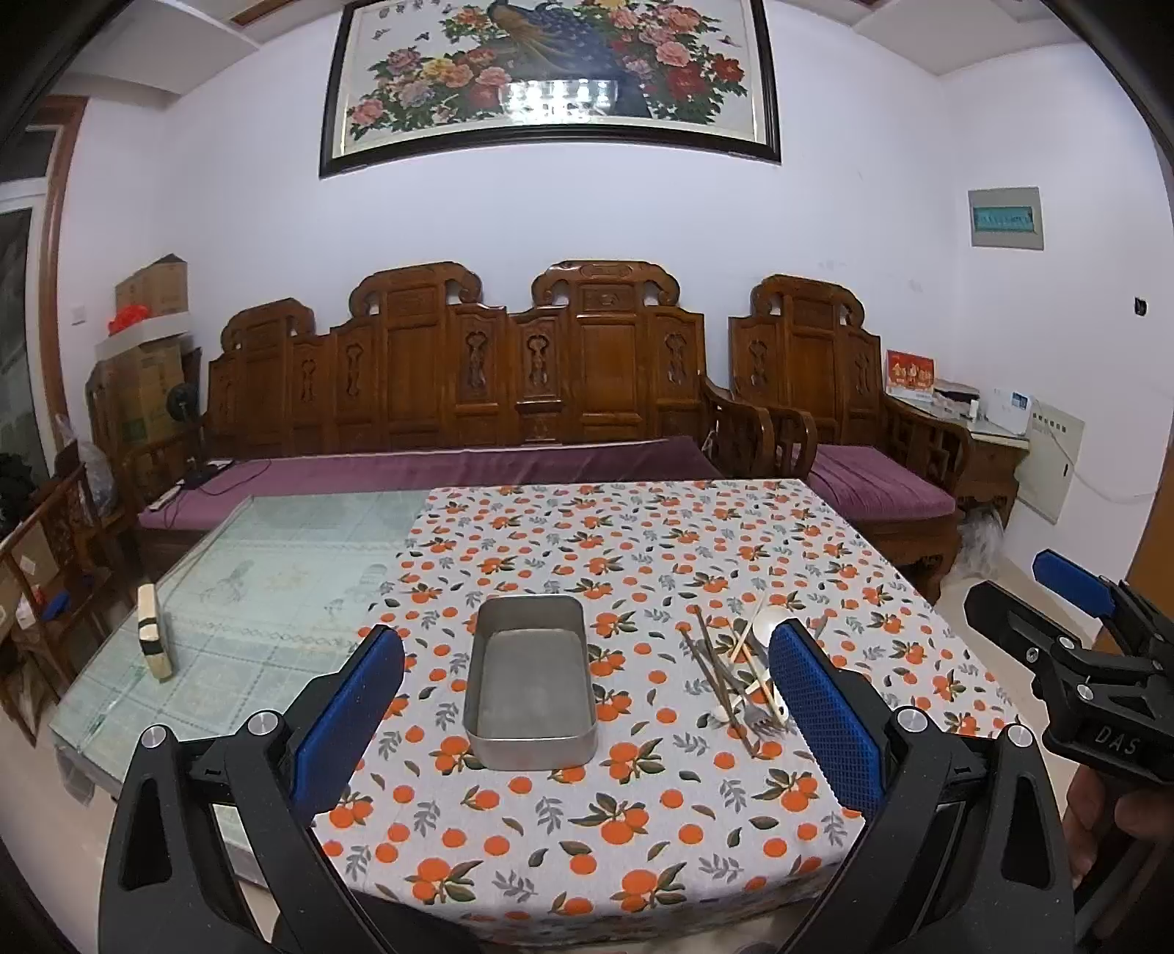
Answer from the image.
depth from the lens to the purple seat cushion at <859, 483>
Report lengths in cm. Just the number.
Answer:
117.2
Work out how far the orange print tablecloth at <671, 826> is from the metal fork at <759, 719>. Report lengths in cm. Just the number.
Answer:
15.7
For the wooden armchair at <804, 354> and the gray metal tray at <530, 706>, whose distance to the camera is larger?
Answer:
wooden armchair
